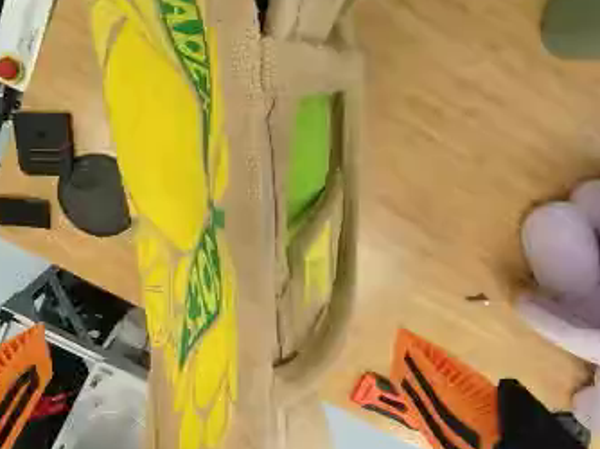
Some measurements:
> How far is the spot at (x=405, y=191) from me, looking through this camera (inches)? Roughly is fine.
about 19 inches
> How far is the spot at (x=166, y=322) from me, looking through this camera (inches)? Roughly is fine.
about 15 inches
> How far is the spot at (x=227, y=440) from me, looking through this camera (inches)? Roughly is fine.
about 9 inches
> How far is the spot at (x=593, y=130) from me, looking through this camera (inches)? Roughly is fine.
about 19 inches
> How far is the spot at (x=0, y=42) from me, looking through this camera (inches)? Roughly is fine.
about 22 inches
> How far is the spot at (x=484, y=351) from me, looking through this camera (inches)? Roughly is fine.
about 22 inches
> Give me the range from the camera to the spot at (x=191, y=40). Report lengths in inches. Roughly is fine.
about 9 inches
